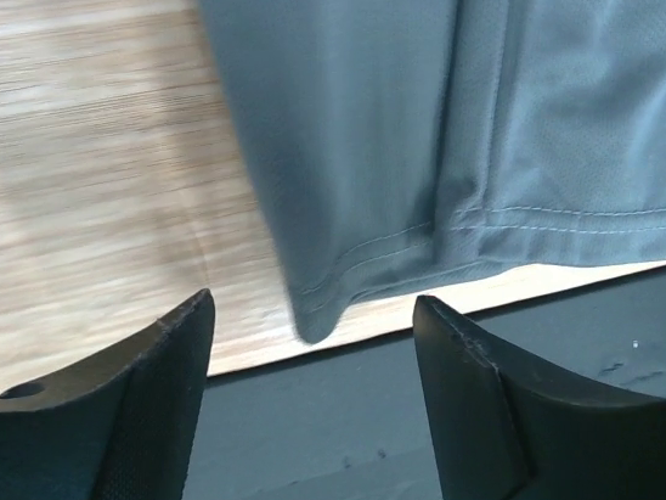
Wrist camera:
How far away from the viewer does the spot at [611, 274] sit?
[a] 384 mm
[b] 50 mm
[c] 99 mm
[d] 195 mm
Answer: [d] 195 mm
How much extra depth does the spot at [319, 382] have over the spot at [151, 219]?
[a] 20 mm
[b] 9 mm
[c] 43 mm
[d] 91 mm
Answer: [c] 43 mm
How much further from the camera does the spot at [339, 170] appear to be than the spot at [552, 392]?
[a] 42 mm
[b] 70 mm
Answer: [b] 70 mm
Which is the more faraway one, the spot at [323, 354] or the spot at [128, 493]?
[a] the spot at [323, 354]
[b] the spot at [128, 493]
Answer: [a] the spot at [323, 354]
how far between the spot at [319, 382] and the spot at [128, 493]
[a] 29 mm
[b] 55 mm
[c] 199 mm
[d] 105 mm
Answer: [d] 105 mm
